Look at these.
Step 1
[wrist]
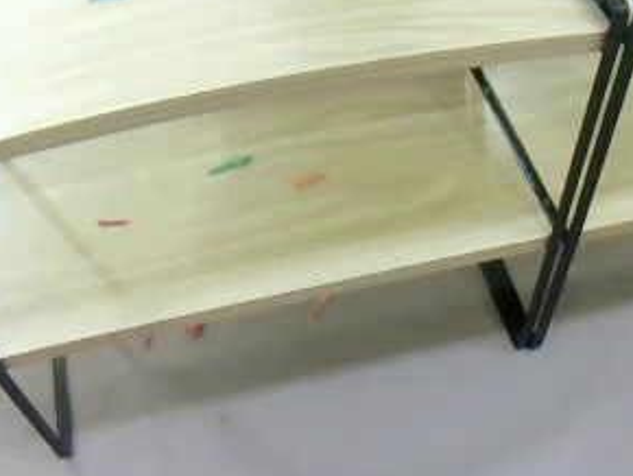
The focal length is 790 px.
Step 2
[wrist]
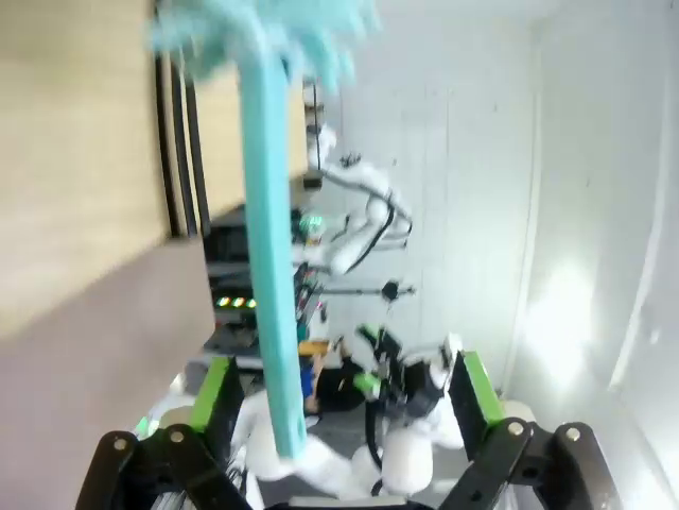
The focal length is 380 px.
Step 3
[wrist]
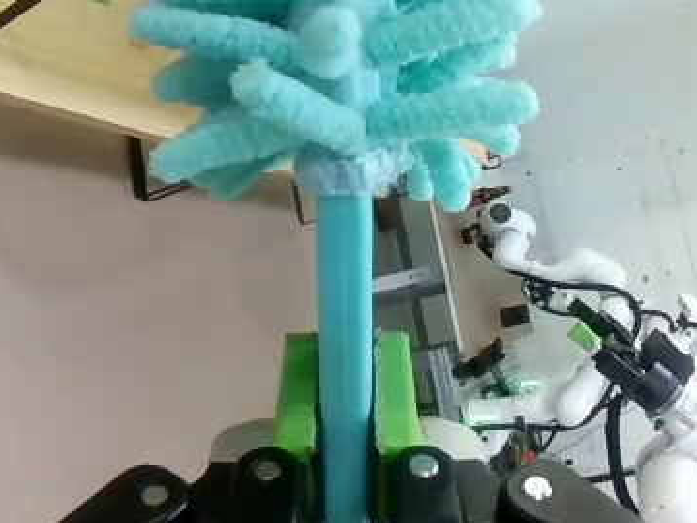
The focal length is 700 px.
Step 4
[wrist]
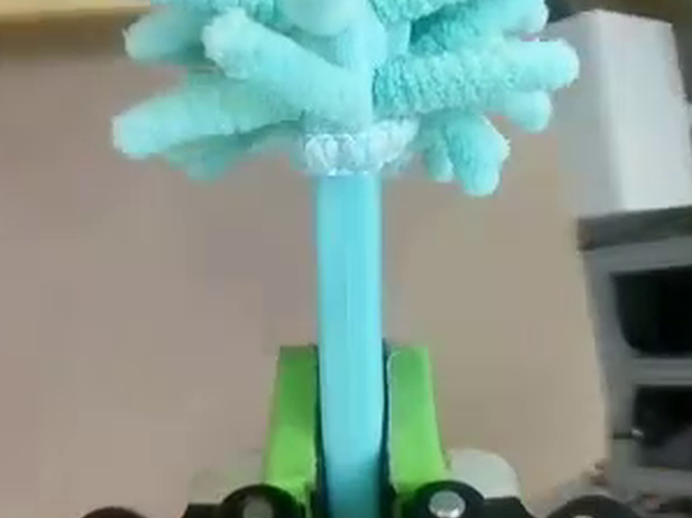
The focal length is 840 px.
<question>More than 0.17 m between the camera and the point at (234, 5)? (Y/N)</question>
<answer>N</answer>
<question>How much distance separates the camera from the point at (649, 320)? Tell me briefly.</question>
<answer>Somewhere near 2.108 m.</answer>
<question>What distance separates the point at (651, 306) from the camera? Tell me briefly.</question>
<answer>Roughly 2.113 m.</answer>
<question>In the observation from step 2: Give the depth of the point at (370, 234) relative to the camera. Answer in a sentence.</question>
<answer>The point at (370, 234) sits about 1.853 m away.</answer>
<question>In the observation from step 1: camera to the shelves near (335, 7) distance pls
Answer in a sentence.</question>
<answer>I'd estimate 0.413 m.</answer>
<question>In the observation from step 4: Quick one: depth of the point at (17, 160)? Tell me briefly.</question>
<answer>0.550 m.</answer>
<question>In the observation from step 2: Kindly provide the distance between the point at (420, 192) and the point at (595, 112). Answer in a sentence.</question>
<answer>The distance is about 1.720 m.</answer>
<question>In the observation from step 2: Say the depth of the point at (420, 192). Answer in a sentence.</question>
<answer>That's 3.344 m.</answer>
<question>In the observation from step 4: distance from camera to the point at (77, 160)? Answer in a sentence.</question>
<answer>Its depth is about 0.575 m.</answer>
